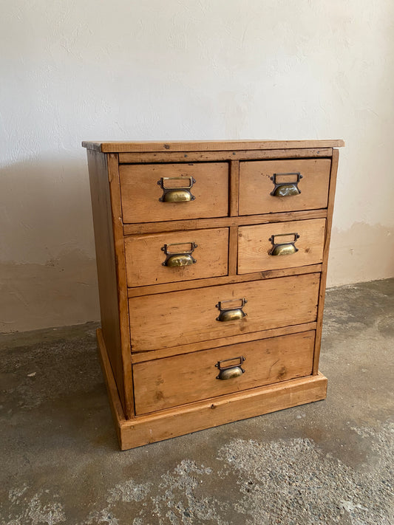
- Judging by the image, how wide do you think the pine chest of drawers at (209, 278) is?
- 58 centimeters.
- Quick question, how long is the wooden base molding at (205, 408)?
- 58 centimeters.
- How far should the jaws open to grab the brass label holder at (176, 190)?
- 7 centimeters.
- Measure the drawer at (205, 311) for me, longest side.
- 49 centimeters.
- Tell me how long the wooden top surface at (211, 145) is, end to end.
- 61 centimeters.
